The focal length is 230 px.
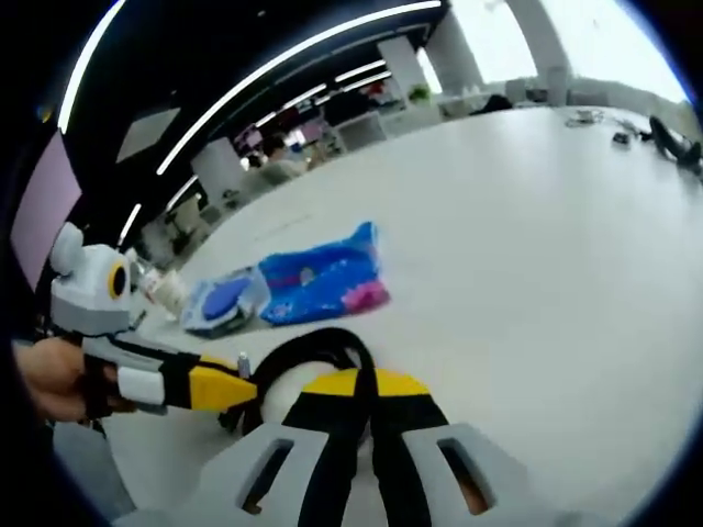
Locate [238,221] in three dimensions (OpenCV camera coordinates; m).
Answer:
(-0.494, -0.187, 0.822)

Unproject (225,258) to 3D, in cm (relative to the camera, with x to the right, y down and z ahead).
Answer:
(-32.9, -2.3, 49.0)

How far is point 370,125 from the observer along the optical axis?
1.797m

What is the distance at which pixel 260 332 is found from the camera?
21.3 cm

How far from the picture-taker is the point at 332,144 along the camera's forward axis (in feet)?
9.884

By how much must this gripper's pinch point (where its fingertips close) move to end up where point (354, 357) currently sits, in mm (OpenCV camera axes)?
(-17, 7, 27)

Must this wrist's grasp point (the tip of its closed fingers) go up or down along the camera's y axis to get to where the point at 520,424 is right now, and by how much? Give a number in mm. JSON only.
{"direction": "down", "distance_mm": 20}

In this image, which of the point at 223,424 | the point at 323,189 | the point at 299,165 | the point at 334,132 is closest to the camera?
the point at 223,424

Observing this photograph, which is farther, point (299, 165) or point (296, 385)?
point (299, 165)

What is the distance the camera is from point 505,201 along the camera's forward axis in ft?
0.691

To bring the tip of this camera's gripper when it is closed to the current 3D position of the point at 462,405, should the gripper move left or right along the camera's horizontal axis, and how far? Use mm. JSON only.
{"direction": "right", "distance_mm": 40}

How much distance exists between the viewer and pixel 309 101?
2.601 metres

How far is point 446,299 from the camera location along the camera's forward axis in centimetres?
15.6

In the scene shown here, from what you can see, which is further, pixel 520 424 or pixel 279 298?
pixel 279 298

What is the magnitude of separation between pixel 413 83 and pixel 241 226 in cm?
526.7

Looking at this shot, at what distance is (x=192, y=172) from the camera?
396.4cm

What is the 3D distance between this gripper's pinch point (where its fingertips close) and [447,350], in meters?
0.039

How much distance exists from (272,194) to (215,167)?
4789 mm

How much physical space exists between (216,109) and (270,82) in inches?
54.41

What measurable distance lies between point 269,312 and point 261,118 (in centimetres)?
551.3

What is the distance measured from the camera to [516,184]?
8.87 inches

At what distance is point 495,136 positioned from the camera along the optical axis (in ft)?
1.329

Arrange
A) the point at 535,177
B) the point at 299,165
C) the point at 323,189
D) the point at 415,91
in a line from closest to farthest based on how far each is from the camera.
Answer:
the point at 535,177 → the point at 323,189 → the point at 299,165 → the point at 415,91

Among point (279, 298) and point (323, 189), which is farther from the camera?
point (323, 189)

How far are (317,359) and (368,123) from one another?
210.8 centimetres

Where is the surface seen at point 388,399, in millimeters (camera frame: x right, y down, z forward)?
(10, 49, 77)

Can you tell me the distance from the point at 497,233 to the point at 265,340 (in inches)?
9.26
